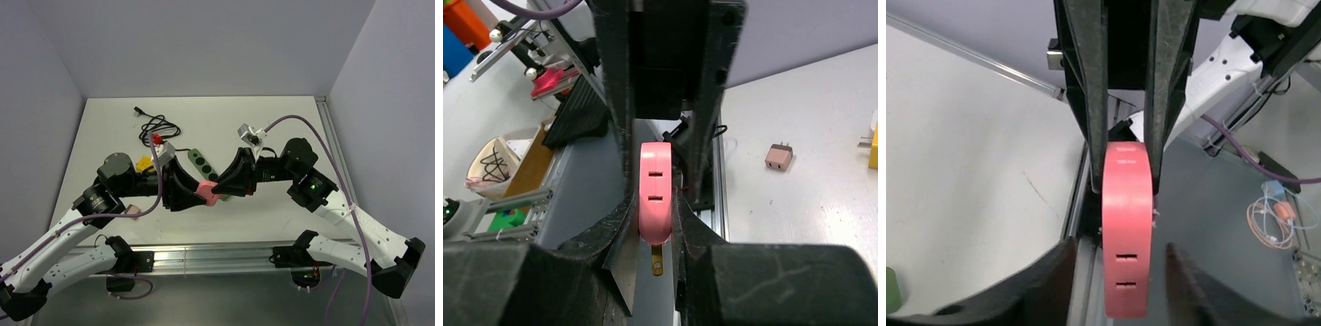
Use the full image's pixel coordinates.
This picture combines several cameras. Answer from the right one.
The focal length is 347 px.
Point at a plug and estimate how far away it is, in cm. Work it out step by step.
Position in the image: (1125, 233)
Endpoints: (1102, 229), (1151, 230)
Apparent size = sqrt((1151 - 1102)^2 + (230 - 229)^2) = 49 px
Actual size ≈ 1.8 cm
Depth = focal length * actual size / apparent size = 347 * 1.8 / 49 = 12.7 cm
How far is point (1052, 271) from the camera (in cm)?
10.7
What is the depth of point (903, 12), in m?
0.663
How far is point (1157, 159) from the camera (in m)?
0.151
